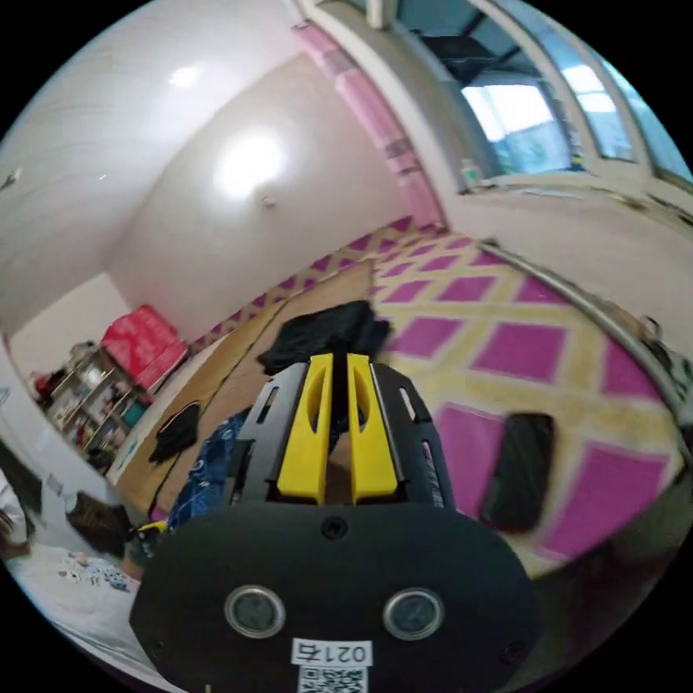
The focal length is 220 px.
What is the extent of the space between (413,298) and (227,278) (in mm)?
2086

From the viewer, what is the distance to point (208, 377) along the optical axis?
132.7cm

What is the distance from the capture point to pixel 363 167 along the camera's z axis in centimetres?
159.0

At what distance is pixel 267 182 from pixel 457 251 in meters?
1.756

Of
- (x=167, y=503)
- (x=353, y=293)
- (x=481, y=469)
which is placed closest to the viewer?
(x=481, y=469)

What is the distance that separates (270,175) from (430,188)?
139.0 cm

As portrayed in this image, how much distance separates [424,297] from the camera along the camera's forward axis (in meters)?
0.784

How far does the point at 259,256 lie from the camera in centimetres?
202.1

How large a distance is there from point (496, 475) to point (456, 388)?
0.641ft

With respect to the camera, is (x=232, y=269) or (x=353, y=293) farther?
(x=232, y=269)

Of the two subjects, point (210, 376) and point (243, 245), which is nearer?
point (210, 376)

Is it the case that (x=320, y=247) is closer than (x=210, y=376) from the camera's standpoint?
No

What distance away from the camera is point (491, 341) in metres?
0.457

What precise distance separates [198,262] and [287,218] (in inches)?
44.63

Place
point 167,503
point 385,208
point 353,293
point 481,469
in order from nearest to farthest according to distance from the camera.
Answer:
point 481,469 < point 167,503 < point 353,293 < point 385,208

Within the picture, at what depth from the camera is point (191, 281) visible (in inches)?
85.07

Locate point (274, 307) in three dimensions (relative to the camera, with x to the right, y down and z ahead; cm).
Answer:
(-69.1, -38.3, 207.4)

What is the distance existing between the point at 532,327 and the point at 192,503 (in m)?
1.014

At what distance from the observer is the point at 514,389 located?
0.336m

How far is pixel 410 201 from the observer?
1.564 metres

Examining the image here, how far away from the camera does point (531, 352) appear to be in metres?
0.370

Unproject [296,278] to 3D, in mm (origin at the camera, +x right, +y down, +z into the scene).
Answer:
(-482, -670, 2092)

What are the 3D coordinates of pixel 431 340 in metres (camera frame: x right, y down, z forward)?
(0.229, -0.018, 0.577)
